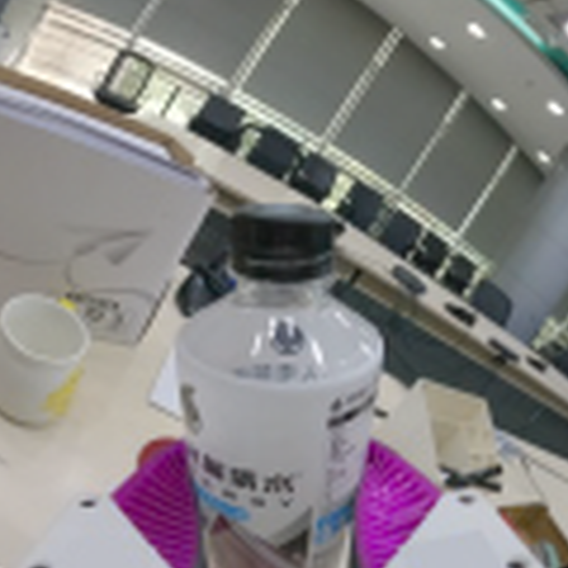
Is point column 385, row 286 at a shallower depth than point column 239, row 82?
Yes.
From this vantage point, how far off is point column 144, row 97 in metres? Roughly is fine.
4.3
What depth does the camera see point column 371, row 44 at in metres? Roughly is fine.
4.5
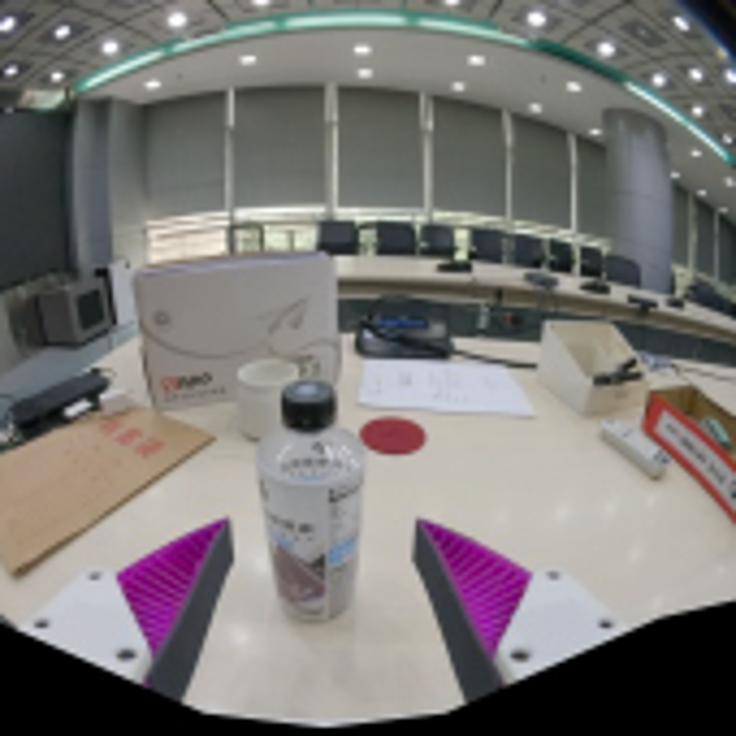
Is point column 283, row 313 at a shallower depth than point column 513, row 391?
Yes.
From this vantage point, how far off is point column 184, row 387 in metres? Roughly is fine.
0.5
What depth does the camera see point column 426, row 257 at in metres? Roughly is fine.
4.9
